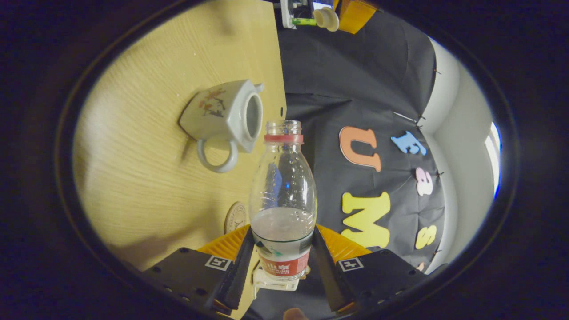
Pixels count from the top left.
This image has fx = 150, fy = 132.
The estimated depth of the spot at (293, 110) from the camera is 91.2 centimeters.
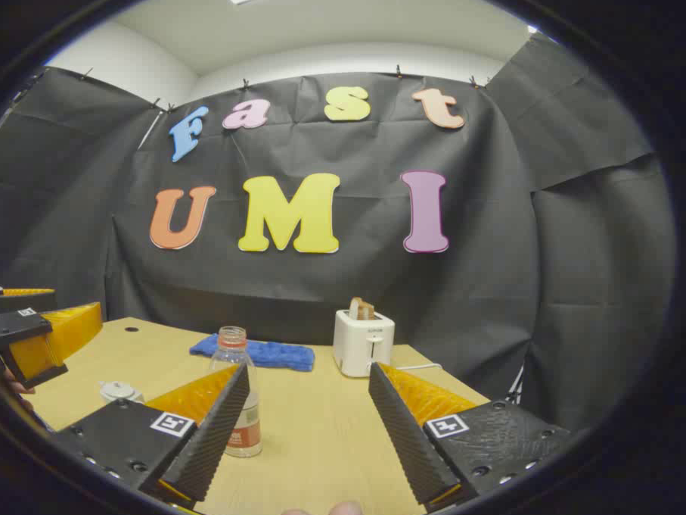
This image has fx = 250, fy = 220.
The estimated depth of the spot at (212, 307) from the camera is 75.4 centimeters.
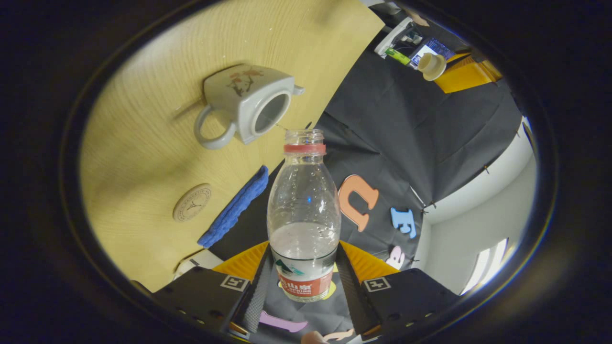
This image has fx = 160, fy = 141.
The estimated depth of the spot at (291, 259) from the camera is 10.2 centimeters.
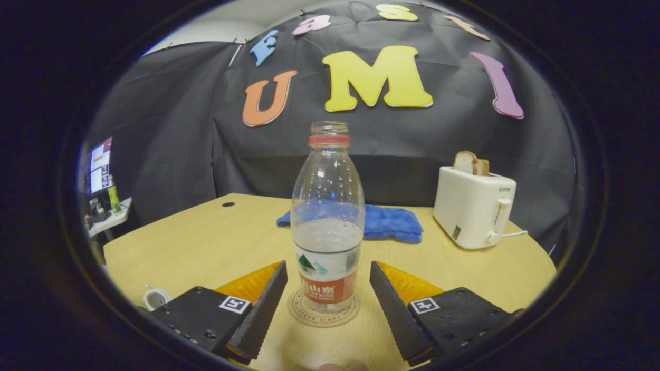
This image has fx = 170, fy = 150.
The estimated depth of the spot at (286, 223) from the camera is 41.2 centimeters.
